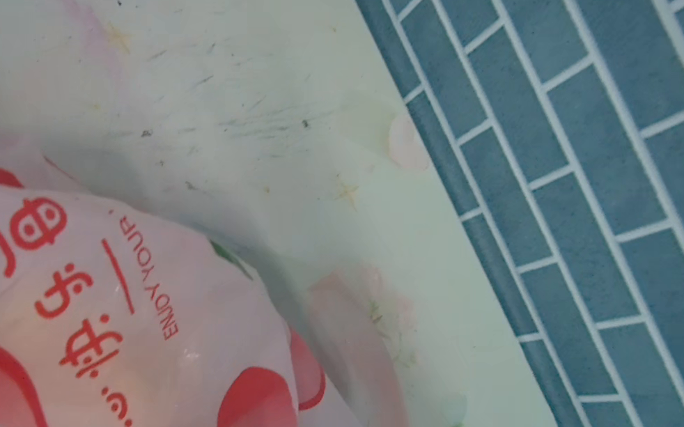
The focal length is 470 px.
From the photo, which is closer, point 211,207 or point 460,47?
point 211,207

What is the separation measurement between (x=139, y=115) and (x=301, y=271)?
150 millimetres

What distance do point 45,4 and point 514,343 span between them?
0.452m

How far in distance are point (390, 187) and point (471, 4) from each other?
0.158m

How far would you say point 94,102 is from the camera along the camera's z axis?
0.942 feet

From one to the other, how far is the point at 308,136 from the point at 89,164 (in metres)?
0.178

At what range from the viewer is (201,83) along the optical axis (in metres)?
0.346

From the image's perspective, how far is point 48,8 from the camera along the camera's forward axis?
0.949ft

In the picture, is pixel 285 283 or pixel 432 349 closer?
pixel 285 283

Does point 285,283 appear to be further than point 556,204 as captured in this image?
No

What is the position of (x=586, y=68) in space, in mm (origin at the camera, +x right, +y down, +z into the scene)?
(173, -96, 420)

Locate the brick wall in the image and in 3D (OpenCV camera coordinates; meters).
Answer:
[678,219], at (0.234, 0.009, 0.404)

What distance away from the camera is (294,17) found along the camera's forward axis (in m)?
0.434

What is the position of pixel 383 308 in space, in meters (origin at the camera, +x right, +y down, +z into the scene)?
(0.031, 0.072, 0.381)

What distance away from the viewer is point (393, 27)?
1.686ft

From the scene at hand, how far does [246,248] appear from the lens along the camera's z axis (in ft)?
1.050

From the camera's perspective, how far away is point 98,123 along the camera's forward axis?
28.3 cm

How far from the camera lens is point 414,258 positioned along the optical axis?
422mm
